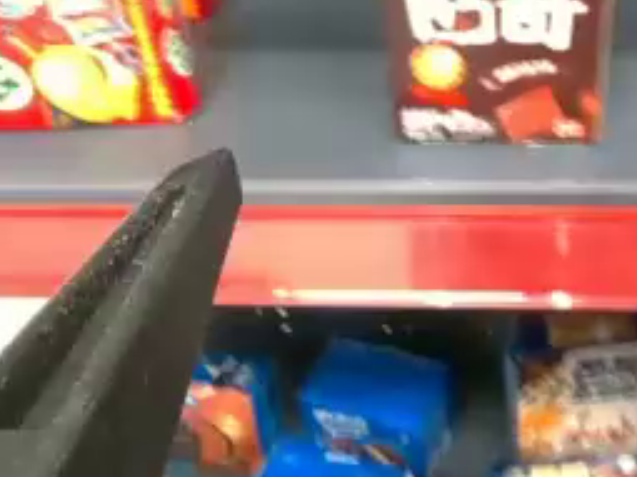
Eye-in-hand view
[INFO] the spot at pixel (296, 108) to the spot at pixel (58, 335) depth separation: 30.7 cm
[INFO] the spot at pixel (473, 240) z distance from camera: 32.2 cm
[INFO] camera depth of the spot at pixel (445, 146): 35.9 cm
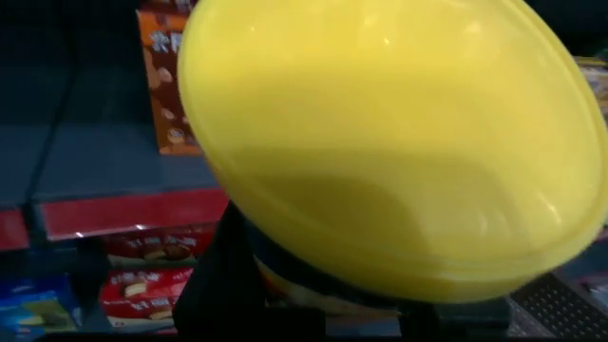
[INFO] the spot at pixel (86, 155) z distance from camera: 35.9 cm
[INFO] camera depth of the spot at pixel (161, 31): 27.9 cm
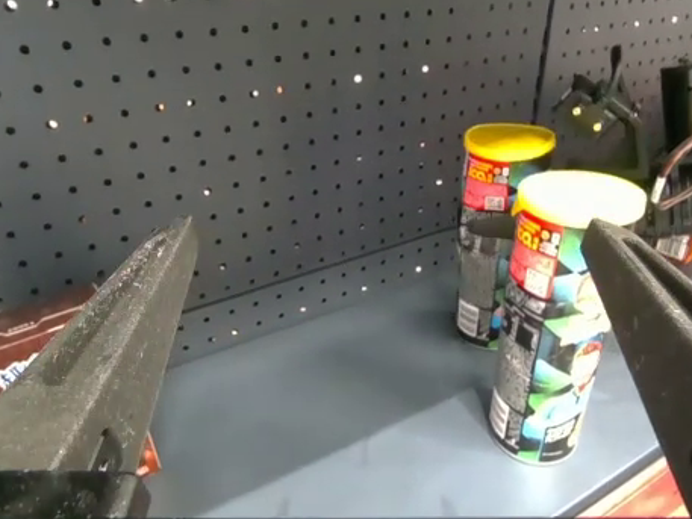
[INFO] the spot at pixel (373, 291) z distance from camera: 58.0 cm
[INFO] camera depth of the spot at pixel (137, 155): 39.5 cm
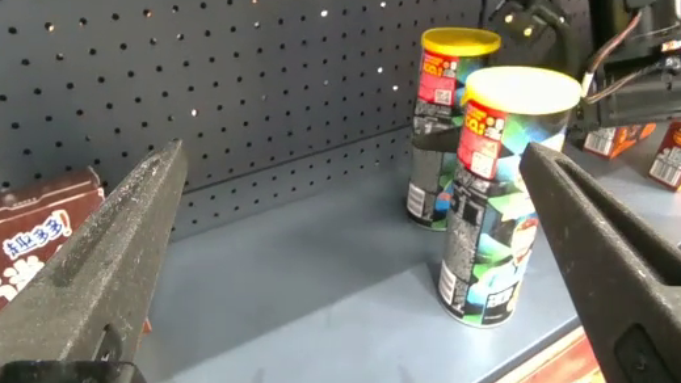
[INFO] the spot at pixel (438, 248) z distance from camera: 46.9 cm
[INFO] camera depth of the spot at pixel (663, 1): 35.4 cm
